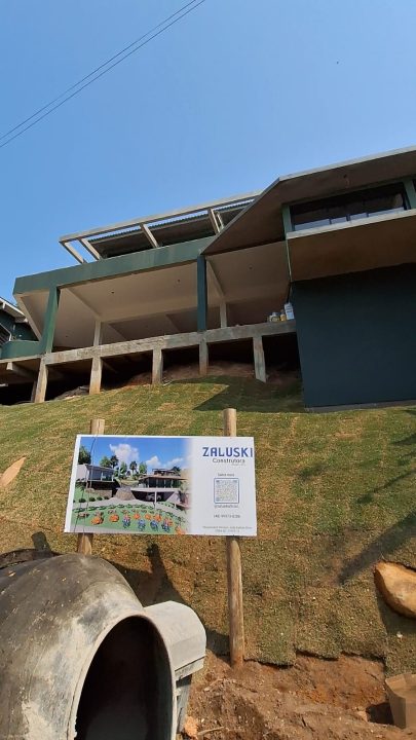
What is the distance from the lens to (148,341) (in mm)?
17453

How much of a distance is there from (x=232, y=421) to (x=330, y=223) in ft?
34.2

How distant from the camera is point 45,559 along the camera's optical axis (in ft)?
6.95

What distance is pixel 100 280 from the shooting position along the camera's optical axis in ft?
65.3

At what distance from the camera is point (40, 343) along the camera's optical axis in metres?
19.4

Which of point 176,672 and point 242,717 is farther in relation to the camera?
point 242,717

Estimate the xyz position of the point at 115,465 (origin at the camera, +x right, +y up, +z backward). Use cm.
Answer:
(-111, -115, -454)

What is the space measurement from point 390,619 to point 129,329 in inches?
942

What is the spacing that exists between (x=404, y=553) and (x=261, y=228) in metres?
13.9

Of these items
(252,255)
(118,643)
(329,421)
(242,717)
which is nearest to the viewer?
(118,643)

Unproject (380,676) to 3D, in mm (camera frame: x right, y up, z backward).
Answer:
(1597, -2838, -3488)

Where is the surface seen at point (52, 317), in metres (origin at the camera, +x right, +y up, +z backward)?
(-8.06, 2.75, -19.59)

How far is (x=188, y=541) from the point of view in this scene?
548 cm

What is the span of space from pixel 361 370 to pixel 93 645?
12.4 meters

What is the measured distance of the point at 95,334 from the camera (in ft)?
80.8

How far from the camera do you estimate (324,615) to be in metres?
4.12

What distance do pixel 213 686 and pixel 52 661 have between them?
269 cm

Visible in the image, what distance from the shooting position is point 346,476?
6457 millimetres

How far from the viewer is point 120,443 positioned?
4.63 metres

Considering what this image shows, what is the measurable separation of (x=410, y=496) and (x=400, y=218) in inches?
362

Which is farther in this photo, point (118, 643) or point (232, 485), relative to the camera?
point (232, 485)

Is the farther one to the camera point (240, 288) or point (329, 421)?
point (240, 288)

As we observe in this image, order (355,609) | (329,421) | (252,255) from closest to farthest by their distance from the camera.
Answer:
(355,609)
(329,421)
(252,255)
